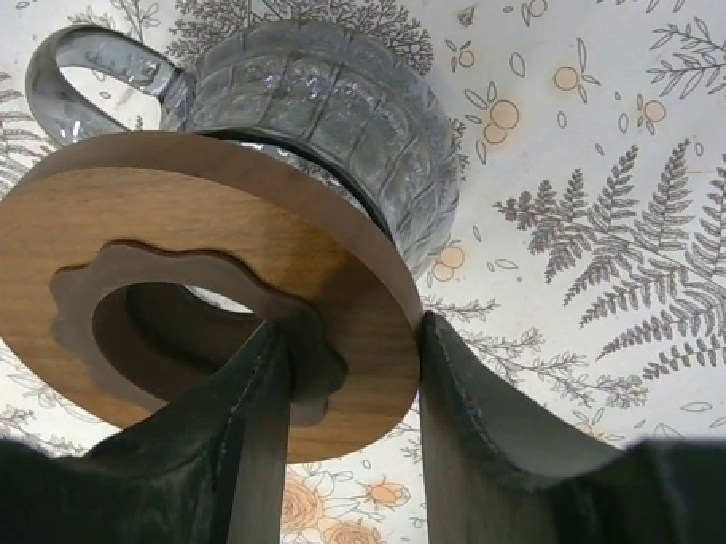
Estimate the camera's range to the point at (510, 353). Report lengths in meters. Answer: 0.270 meters
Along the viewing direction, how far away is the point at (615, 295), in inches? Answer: 9.9 inches
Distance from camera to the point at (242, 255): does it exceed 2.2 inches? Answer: Yes
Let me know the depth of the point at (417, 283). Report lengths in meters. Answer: 0.259 meters
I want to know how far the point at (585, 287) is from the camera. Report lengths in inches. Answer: 9.9 inches
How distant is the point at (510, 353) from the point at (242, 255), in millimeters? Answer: 181 millimeters
